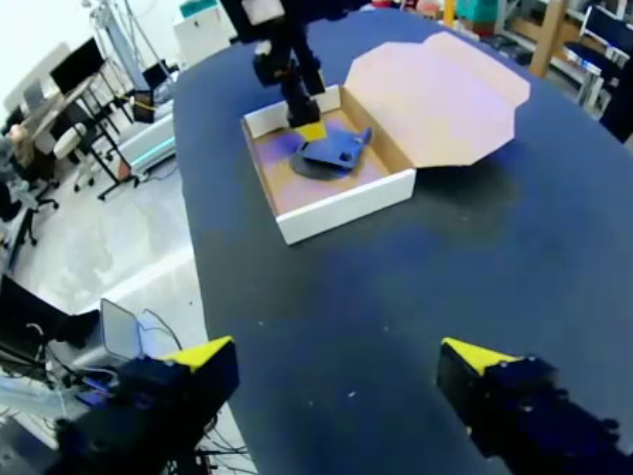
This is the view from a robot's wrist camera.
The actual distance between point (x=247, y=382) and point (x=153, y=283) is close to 47.3in.
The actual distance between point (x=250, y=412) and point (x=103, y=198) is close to 82.6in.
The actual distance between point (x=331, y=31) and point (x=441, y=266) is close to 26.3in.
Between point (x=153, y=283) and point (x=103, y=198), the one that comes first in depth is point (x=153, y=283).
